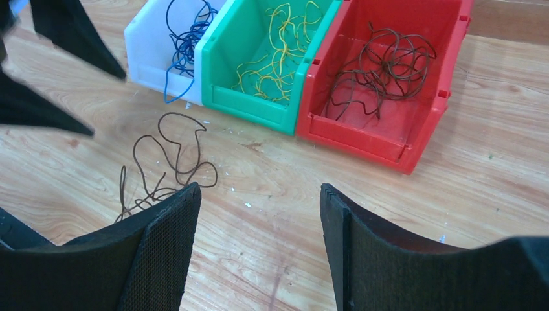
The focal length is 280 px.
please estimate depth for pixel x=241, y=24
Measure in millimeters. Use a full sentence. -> Pixel x=241, y=24 sits 337 millimetres from the camera.
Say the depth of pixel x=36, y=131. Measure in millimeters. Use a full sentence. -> From where the picture was taken, pixel x=36, y=131 is about 411 millimetres away.
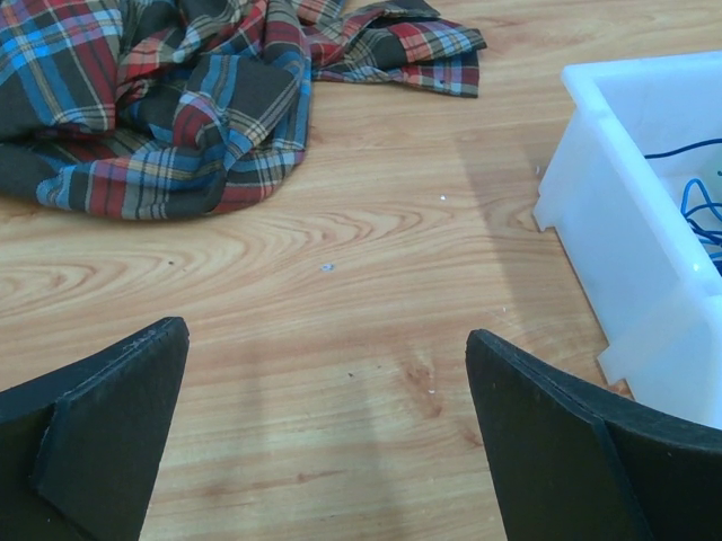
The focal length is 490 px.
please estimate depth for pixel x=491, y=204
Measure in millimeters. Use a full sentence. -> Pixel x=491, y=204 sits 290 millimetres from the camera.
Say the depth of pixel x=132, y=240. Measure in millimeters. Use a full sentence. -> From where the picture was taken, pixel x=132, y=240 is about 270 millimetres away.
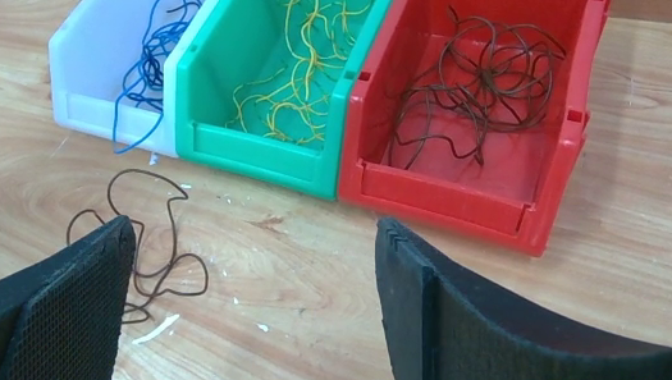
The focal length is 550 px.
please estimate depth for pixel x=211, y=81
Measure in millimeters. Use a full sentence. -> Pixel x=211, y=81 sits 376 millimetres from the camera.
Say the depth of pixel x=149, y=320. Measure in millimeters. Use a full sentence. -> From where the picture was taken, pixel x=149, y=320 is about 352 millimetres away.
